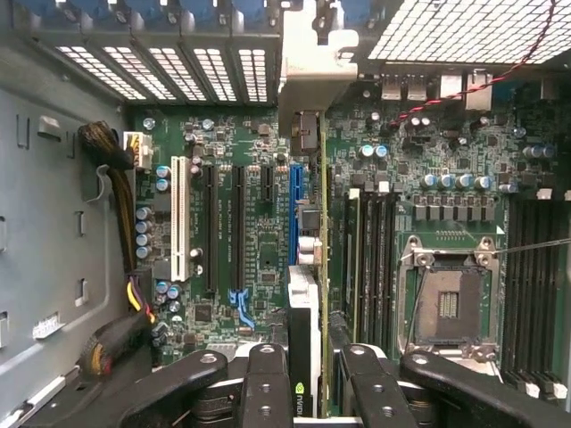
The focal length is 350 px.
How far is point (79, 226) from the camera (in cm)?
19.5
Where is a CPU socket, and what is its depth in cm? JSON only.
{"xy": [447, 303], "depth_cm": 26.2}
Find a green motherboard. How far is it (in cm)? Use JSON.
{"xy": [250, 241], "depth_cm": 25.6}
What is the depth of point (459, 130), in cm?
25.7
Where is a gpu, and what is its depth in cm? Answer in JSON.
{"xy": [305, 303], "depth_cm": 12.7}
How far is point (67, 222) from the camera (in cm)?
18.3
